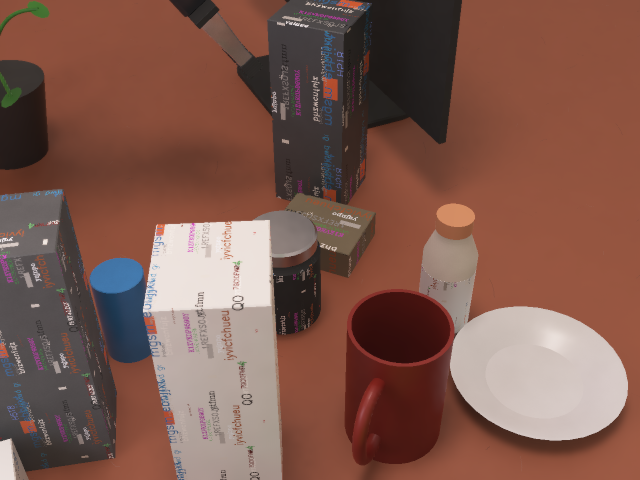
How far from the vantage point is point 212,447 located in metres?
0.51

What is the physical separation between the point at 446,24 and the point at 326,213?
21.2 centimetres

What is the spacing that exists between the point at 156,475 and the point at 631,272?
477 millimetres

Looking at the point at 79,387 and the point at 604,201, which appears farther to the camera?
the point at 604,201

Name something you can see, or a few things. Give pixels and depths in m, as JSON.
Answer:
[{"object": "plate", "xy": [538, 373], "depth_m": 0.656}, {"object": "cylinder", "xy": [121, 308], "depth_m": 0.630}]

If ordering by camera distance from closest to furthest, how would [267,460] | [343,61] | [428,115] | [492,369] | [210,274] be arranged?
[210,274] → [267,460] → [492,369] → [343,61] → [428,115]

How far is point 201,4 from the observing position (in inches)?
26.19

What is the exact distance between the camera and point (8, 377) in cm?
52.4

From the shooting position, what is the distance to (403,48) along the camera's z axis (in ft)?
2.60

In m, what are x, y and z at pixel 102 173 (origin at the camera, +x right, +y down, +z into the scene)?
(-0.245, -0.075, 0.889)

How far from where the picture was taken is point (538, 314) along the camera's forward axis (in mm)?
691

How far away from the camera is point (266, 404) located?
0.48 metres

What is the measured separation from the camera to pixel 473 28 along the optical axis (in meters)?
1.18

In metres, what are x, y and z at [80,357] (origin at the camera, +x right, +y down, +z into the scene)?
(-0.159, 0.078, 0.524)

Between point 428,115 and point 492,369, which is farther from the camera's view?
point 428,115

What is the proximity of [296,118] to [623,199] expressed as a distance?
36.5cm

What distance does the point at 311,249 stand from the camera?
64.8 cm

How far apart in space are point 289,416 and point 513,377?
0.618 ft
